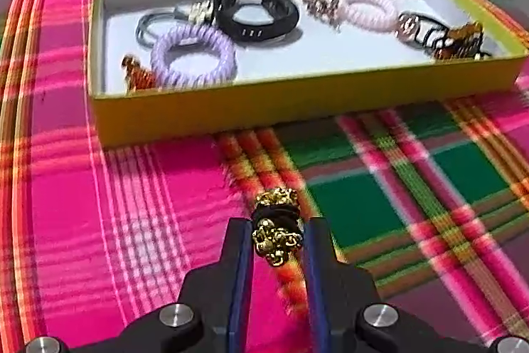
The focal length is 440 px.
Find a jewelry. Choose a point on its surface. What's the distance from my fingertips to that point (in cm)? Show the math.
Where the fingertips would meet: at (280, 231), depth ≈ 13.1 cm
Jewelry: at (205, 35), depth ≈ 27.2 cm
Forward = object depth - fingertip depth = 27.2 - 13.1 = 14.1 cm
Right of the fingertips ≈ -4.8 cm
Down from the fingertips ≈ -8.7 cm
Straight-line distance = √(forward² + right² + down²) = √(14.1² + (-4.8)² + (-8.7)²) = 17.2 cm
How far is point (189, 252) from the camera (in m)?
0.175
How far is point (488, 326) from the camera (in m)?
0.160
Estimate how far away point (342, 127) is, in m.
0.243
